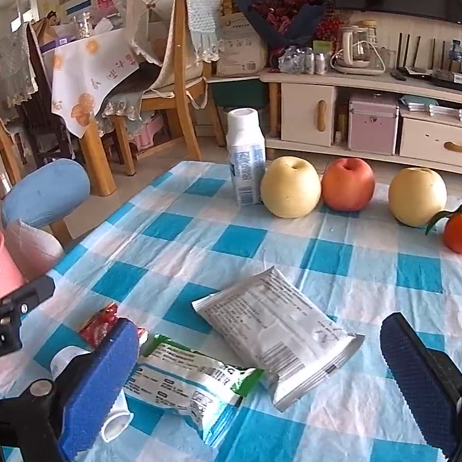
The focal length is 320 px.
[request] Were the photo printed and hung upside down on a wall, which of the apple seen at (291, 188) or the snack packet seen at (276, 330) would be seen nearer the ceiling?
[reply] The snack packet
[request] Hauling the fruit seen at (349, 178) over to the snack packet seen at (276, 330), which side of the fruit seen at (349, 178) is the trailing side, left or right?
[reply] Right
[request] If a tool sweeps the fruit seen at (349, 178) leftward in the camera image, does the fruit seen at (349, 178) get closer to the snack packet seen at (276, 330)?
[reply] Yes
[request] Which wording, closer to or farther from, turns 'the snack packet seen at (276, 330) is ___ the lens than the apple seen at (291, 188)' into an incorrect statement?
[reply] Farther from
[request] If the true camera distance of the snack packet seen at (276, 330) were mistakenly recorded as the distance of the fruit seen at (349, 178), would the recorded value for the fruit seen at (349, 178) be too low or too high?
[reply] Too low
